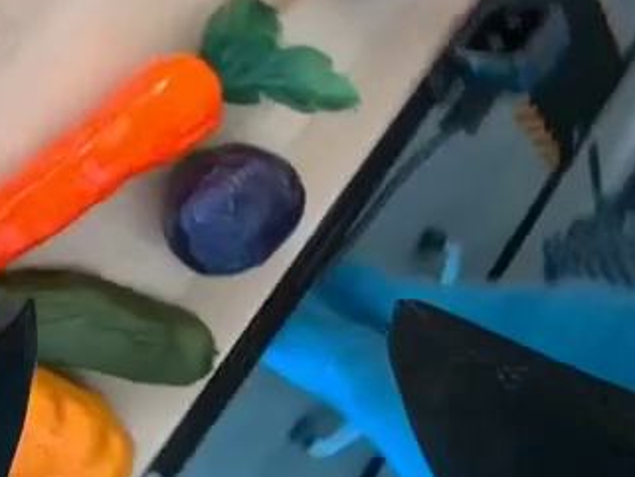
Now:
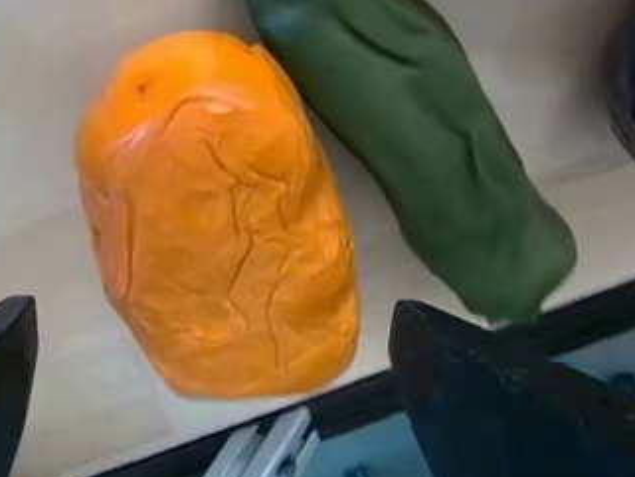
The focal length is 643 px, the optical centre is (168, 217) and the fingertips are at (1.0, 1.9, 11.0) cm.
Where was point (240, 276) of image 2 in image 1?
[54, 464]
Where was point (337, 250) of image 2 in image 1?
[90, 422]
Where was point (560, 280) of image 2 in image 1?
[213, 344]
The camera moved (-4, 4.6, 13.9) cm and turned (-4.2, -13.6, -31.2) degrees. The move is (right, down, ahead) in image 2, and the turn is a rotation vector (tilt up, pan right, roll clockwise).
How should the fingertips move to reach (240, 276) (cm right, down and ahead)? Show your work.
Match in image 1: (54, 464)
Lens distortion: small
Without the rotation = (54, 464) rotated by (4.2, 13.6, 31.2) degrees = (109, 356)
Parallax in x = 109 − 240 = -131 px
Pixels from centre = 109 − 168 = -59 px
Depth = (focal length × move right − pixels from centre × move ahead) ÷ parallax = (643 × (-4) − (-59) × 13.9) ÷ (-131) = (-2572 − (-820.1)) ÷ (-131) = -1751.9 ÷ (-131) = 13.4 cm
Right of the camera = (x − centre x) × depth ÷ focal length = (240 − 168) × 13.4 ÷ 643 = 1.5 cm
Down from the camera = (y − centre y) × depth ÷ focal length = (276 − 217) × 13.4 ÷ 643 = 1.2 cm
Offset = (right, down, depth) − fingertips = (1.5, 1.2, 13.4) − (1.0, 1.9, 11.0) = (0.5, -0.7, 2.4) cm
If I closed now, would that point be between the fingertips? no
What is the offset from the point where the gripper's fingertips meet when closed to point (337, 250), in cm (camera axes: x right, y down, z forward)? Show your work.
Match in image 1: (90, 422)
Lens distortion: small
Without the rotation = (90, 422) rotated by (4.2, 13.6, 31.2) degrees = (157, 343)
Parallax in x = 157 − 337 = -180 px
Pixels from centre = 157 − 168 = -11 px
Depth = (focal length × move right − pixels from centre × move ahead) ÷ parallax = (643 × (-4) − (-11) × 13.9) ÷ (-180) = (-2572 − (-152.9)) ÷ (-180) = -2419.1 ÷ (-180) = 13.4 cm
Right of the camera = (x − centre x) × depth ÷ focal length = (337 − 168) × 13.4 ÷ 643 = 3.5 cm
Down from the camera = (y − centre y) × depth ÷ focal length = (250 − 217) × 13.4 ÷ 643 = 0.7 cm
Offset = (right, down, depth) − fingertips = (3.5, 0.7, 13.4) − (1.0, 1.9, 11.0) = (2.5, -1.2, 2.4) cm
If I closed now, would that point be between the fingertips? no
